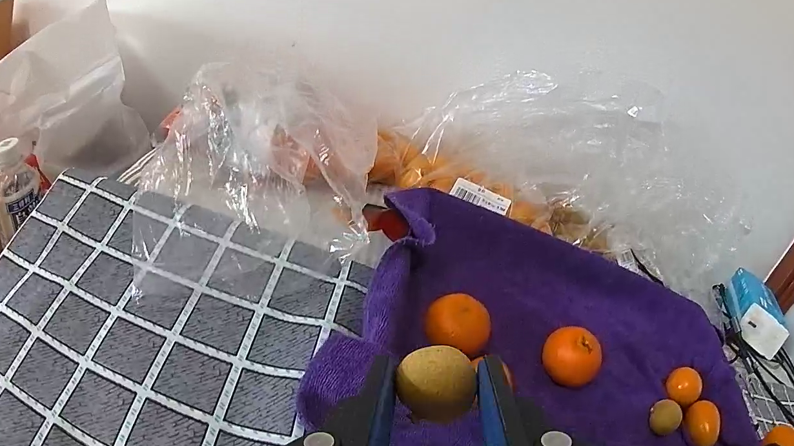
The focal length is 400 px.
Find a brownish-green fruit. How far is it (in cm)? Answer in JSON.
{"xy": [436, 381], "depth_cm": 10.9}
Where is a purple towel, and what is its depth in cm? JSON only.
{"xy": [536, 284], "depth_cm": 34.1}
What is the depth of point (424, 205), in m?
0.309
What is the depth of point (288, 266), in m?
0.250
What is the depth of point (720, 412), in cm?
27.6
